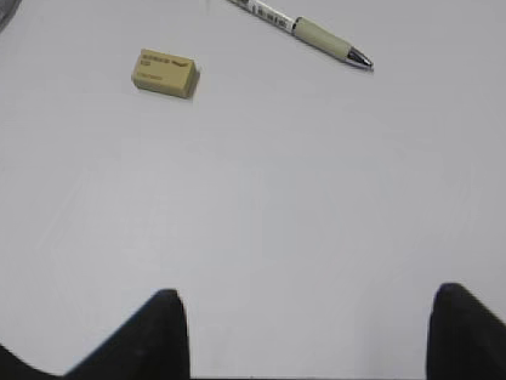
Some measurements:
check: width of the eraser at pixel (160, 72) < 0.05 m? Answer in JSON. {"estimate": true}
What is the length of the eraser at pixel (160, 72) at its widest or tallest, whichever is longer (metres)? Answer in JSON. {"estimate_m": 0.035}
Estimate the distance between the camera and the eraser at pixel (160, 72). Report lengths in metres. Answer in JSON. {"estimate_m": 0.349}
